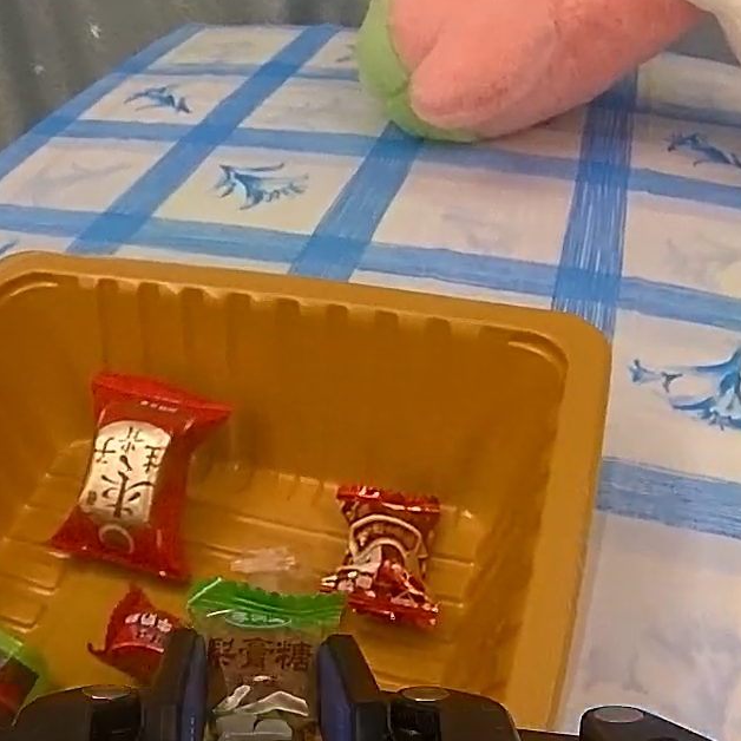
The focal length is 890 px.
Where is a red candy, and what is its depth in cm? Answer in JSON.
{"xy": [148, 428], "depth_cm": 27.8}
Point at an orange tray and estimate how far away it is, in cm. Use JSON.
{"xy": [463, 401], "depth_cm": 26.9}
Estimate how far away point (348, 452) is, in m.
0.295
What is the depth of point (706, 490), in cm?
27.7
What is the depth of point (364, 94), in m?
0.538
